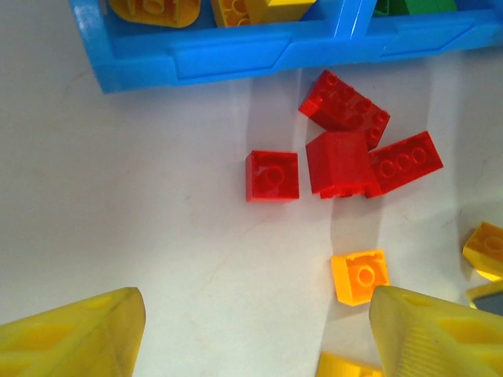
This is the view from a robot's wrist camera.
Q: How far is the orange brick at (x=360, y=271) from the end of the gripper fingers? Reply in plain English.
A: From the end effector fingertips to the orange brick at (x=360, y=271) it is 13.5 centimetres.
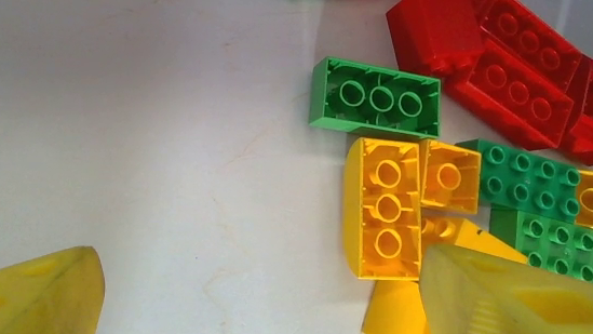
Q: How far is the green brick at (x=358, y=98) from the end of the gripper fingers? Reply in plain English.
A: From the end effector fingertips to the green brick at (x=358, y=98) it is 13.4 centimetres.
